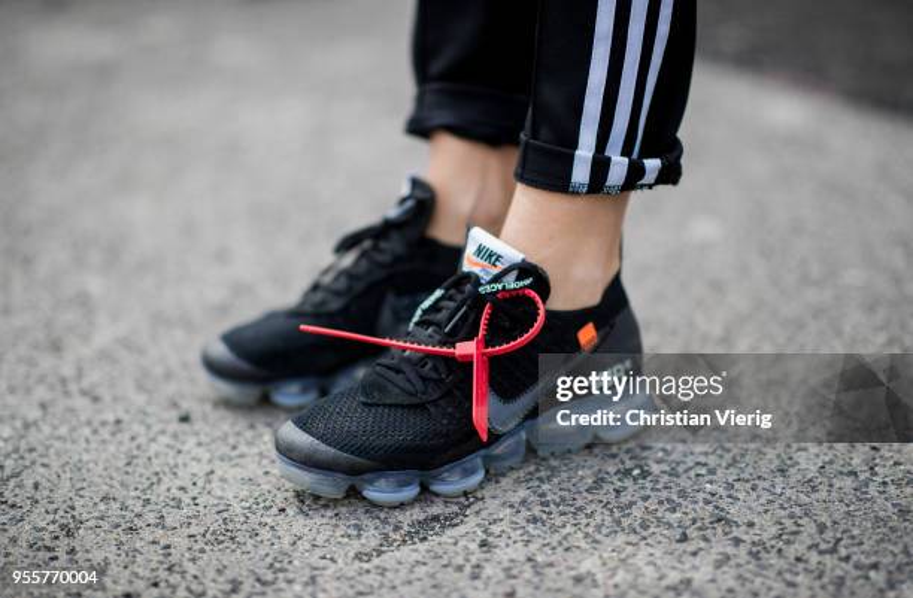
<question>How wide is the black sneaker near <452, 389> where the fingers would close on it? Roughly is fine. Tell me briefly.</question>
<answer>Width-wise, the black sneaker near <452, 389> comes in at 120 millimeters.</answer>
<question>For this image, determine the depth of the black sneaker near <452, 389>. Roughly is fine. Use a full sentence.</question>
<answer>The black sneaker near <452, 389> has a depth from the camera of 826 millimeters.</answer>
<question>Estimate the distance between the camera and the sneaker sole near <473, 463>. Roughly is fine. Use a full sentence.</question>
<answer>The distance from the camera to the sneaker sole near <473, 463> comes out to 839 millimeters.</answer>
